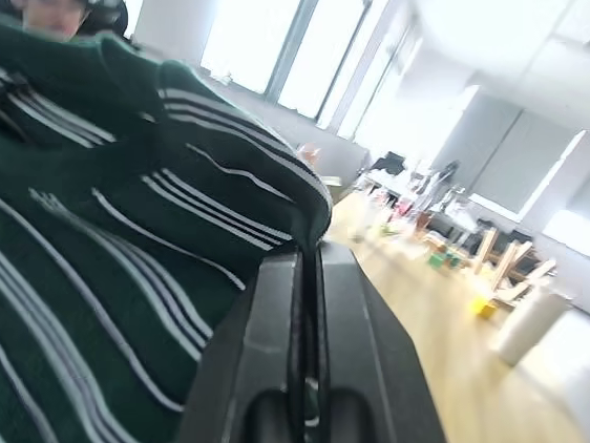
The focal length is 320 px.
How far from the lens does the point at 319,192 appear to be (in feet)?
0.309

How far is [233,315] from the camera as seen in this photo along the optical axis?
66 mm

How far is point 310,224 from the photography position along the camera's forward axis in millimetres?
89

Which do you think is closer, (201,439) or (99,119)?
(201,439)

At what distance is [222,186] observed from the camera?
4.27 inches

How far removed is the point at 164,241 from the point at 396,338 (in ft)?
0.305

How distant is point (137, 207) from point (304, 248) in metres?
0.076

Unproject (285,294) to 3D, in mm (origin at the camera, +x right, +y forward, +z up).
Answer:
(-2, 67, -15)

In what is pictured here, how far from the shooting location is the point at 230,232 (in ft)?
0.365

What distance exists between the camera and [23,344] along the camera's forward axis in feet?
0.448

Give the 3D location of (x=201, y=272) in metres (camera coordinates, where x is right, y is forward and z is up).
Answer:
(-0.035, 0.119, -0.019)

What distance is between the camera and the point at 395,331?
0.062 meters

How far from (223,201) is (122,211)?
4.6 cm

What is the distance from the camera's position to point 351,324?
6.1cm

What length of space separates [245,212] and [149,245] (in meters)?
0.045

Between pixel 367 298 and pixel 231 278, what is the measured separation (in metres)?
0.062

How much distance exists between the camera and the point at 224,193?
109 mm

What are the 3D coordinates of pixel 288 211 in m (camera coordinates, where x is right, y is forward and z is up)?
(-0.002, 0.098, 0.003)

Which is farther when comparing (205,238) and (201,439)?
(205,238)
